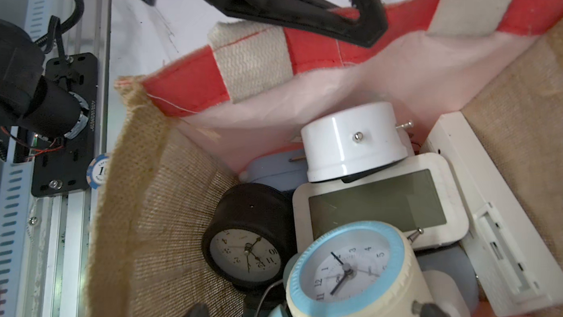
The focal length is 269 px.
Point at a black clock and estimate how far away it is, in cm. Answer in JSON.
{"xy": [248, 248], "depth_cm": 23.9}
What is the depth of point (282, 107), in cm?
17.4
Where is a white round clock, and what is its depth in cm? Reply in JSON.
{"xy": [354, 142], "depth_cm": 19.3}
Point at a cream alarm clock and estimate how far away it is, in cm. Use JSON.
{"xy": [354, 312], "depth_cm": 13.3}
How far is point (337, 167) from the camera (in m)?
0.196
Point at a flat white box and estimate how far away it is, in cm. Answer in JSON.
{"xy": [499, 220], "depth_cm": 19.9}
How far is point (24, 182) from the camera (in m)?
0.359
